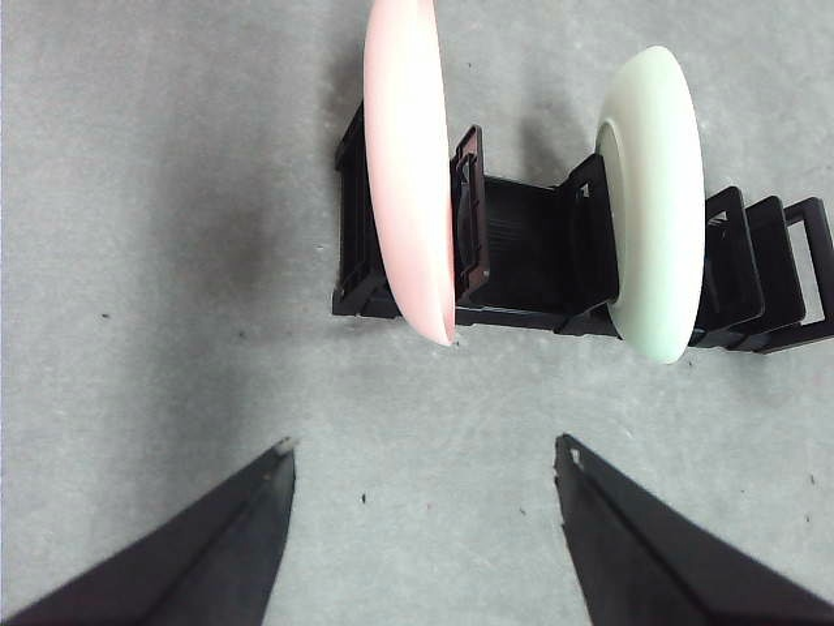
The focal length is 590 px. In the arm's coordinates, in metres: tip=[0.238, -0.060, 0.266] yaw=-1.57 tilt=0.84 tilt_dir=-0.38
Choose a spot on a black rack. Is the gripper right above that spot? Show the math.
Black rack: at (534, 247)
Where the gripper would land: (265, 527)
Offset right in the picture ≈ 0.178 m
Offset up in the picture ≈ 0.203 m
Picture right, in the arm's axes = (cos(yaw), sin(yaw)) = (cos(-1.57), sin(-1.57)) = (0.001, -1.000)
Picture up, in the arm's axes = (-sin(yaw), cos(yaw)) = (1.000, 0.001)
Move = offset right × picture right + offset up × picture up = 0.178 × (0.001, -1.000) + 0.203 × (1.000, 0.001) = (0.203, -0.178) m
Goal = tip + move = (0.238, -0.060) + (0.203, -0.178) = (0.441, -0.238) m
Length of the move = √(0.203² + (-0.178)²) = 0.270 m
Lined up (within 0.02 m)? 0.270 ≥ 0.02, so no
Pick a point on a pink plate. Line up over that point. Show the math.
Pink plate: at (407, 140)
Where the gripper would land: (265, 527)
Offset right in the picture ≈ 0.018 m
Offset up in the picture ≈ 0.138 m
Picture right, in the arm's axes = (cos(yaw), sin(yaw)) = (cos(-1.57), sin(-1.57)) = (0.001, -1.000)
Picture up, in the arm's axes = (-sin(yaw), cos(yaw)) = (1.000, 0.001)
Move = offset right × picture right + offset up × picture up = 0.018 × (0.001, -1.000) + 0.138 × (1.000, 0.001) = (0.138, -0.018) m
Goal = tip + move = (0.238, -0.060) + (0.138, -0.018) = (0.376, -0.078) m
Length of the move = √(0.138² + (-0.018)²) = 0.139 m
Lined up to begin with (within 0.02 m)? 0.139 ≥ 0.02, so no
